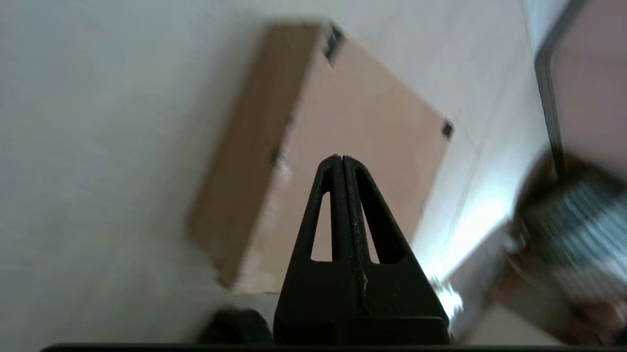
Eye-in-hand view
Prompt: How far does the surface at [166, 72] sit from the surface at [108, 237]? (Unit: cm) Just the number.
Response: 22.4

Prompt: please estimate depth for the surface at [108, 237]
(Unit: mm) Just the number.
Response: 408

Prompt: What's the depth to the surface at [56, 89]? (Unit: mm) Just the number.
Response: 319

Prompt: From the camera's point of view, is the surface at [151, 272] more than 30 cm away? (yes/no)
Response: Yes

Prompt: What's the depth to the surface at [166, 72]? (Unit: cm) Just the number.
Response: 37.0

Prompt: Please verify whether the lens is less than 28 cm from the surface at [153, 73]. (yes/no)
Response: No

